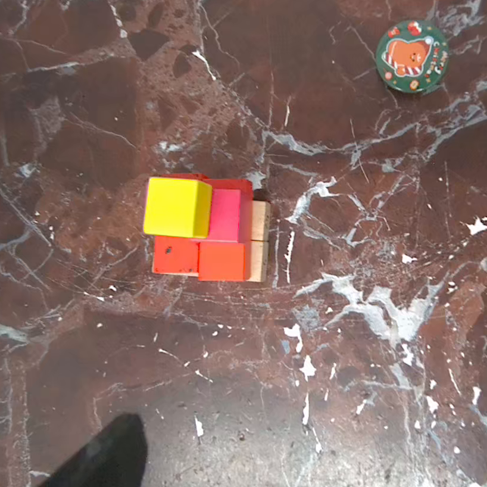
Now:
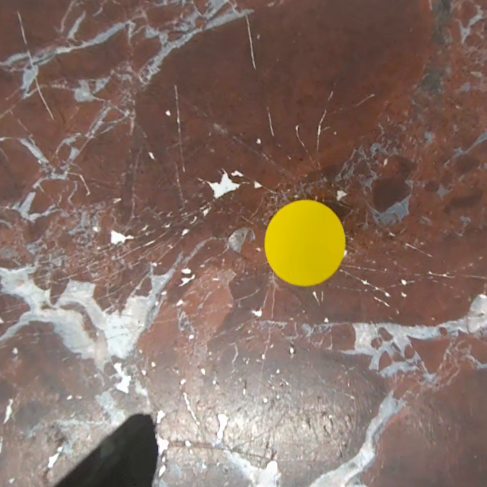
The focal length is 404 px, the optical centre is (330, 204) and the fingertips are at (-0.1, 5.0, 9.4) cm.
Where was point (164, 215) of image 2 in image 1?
[437, 245]
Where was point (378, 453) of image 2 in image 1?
out of view
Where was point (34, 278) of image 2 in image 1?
[353, 283]
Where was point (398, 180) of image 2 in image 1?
out of view
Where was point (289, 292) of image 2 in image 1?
out of view
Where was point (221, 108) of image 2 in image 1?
[475, 176]
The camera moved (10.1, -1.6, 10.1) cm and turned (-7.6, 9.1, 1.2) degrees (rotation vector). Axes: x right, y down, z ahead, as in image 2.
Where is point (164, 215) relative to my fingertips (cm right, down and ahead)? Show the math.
Match in image 1: (437, 245)
Lens distortion: small
With the camera's turn undone = (437, 245) rotated by (7.6, -9.1, -1.2) degrees = (370, 189)
Disparity in x = 370 − 164 = 206 px
Pixels from centre = 370 − 330 = 40 px
Depth = (focal length × move right − pixels from centre × move ahead) ÷ disparity = (404 × 10.1 − 40 × 10.1) ÷ 206 = (4080.4 − 404) ÷ 206 = 3676.4 ÷ 206 = 17.8 cm
Right of the camera = (x − centre x) × depth ÷ focal length = (164 − 330) × 17.8 ÷ 404 = -7.3 cm
Down from the camera = (y − centre y) × depth ÷ focal length = (215 − 204) × 17.8 ÷ 404 = 0.5 cm
Offset = (right, down, depth) − fingertips = (-7.3, 0.5, 17.8) − (-0.1, 5.0, 9.4) = (-7.2, -4.5, 8.4) cm
Between the fingers? no
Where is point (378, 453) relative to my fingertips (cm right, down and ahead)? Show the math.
Match in image 1: out of view, so can't triangulate
Depth by eye ≈ 18.6 cm
Right of the camera ≈ 2.3 cm
Down from the camera ≈ 10.7 cm
Offset = (right, down, depth) − fingertips = (2.3, 10.7, 18.6) − (-0.1, 5.0, 9.4) = (2.4, 5.7, 9.2) cm
Between the fingers? no
